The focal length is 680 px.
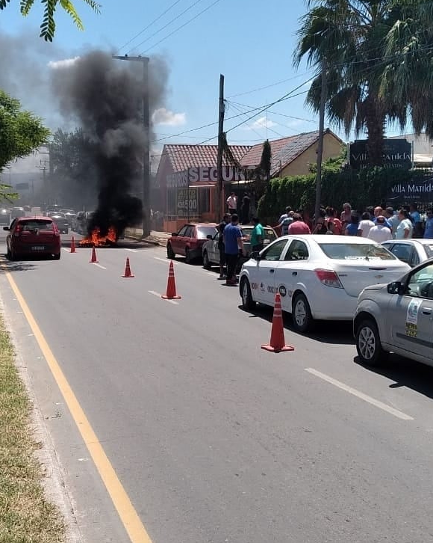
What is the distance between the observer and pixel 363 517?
416cm

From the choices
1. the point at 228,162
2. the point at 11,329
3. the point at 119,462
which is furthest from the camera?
the point at 228,162

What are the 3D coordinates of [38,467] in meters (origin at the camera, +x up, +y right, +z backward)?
(-1.37, -1.25, -4.77)

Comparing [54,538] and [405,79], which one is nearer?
[54,538]

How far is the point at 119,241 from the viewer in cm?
3768

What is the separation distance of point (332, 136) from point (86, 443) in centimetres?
4035

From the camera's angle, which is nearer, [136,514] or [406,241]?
[136,514]

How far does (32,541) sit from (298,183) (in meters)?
26.8

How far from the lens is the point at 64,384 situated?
7.35m

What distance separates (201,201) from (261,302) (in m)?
31.1

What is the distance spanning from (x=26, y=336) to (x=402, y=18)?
58.2 ft

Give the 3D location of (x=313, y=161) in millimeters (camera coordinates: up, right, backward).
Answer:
(6450, 5745, -40026)

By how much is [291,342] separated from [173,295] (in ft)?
16.1

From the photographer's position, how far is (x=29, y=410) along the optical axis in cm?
614

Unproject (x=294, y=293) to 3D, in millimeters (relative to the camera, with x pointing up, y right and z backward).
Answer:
(-341, 1210, -10548)

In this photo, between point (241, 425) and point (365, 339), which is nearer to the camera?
point (241, 425)

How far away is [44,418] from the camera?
6.12 metres

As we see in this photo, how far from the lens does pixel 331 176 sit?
26.5m

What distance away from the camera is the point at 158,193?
54.5 metres

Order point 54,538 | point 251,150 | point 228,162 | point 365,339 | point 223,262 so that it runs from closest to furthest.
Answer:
1. point 54,538
2. point 365,339
3. point 223,262
4. point 228,162
5. point 251,150

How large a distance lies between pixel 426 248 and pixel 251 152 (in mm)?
38577

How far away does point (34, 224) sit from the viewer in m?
24.1

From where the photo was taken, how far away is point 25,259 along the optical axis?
80.1 ft
